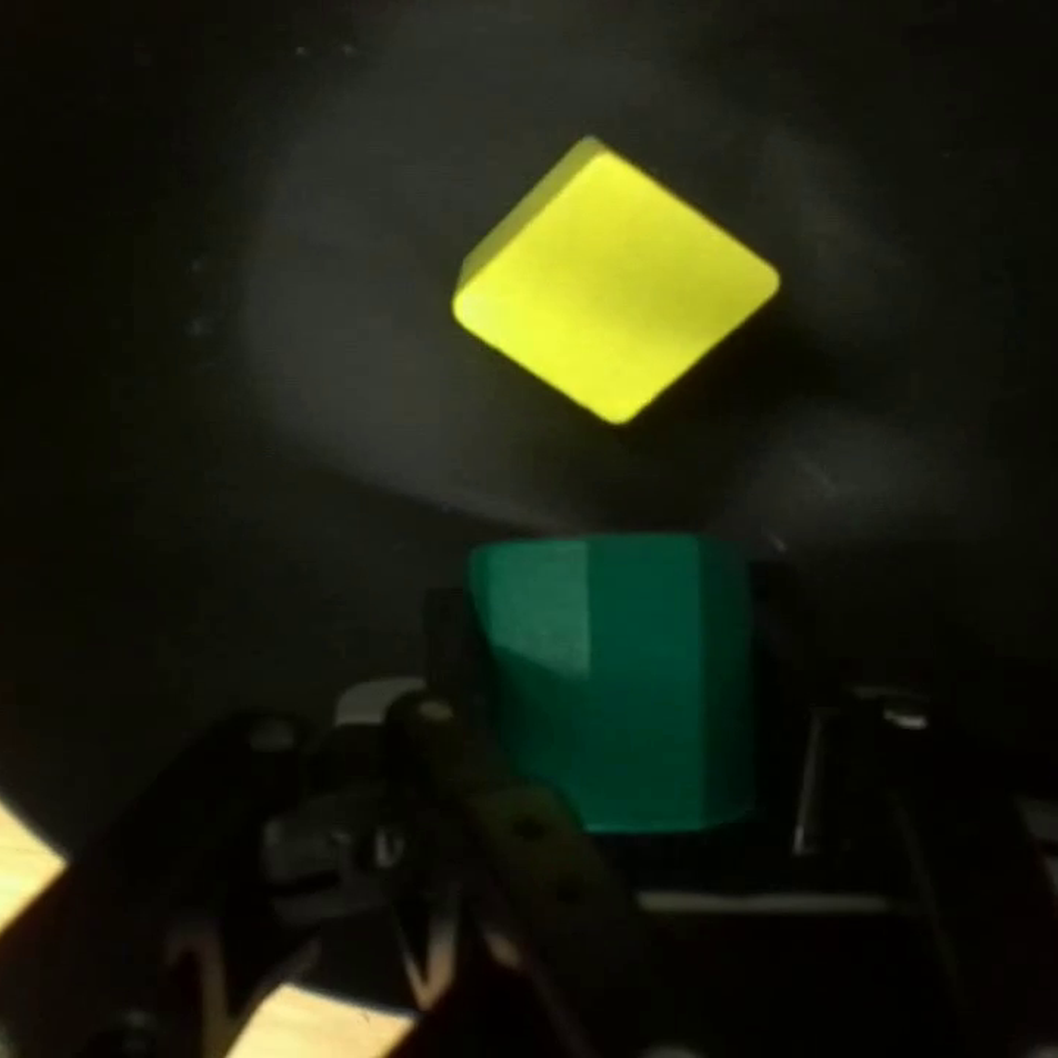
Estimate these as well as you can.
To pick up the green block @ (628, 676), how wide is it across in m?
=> 0.032
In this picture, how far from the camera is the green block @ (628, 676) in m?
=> 0.132
